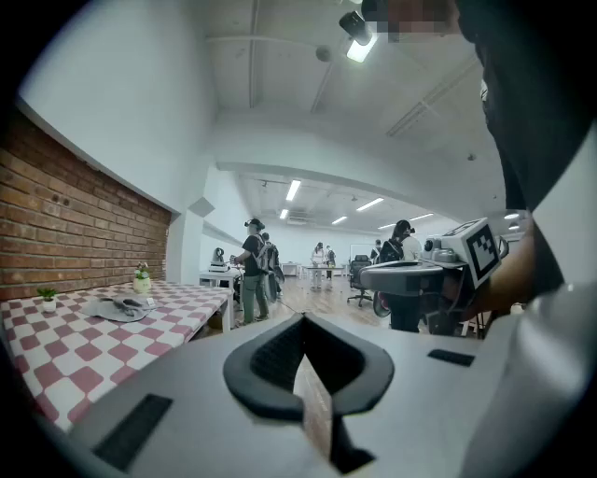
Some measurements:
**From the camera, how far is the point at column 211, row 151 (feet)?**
4.7

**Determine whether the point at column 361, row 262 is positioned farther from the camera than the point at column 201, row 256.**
yes

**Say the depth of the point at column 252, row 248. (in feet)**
5.9

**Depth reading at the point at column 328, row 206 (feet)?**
15.6

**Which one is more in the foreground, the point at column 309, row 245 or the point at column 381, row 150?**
point at column 381, row 150

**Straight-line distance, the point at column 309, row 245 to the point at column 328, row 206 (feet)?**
5.0

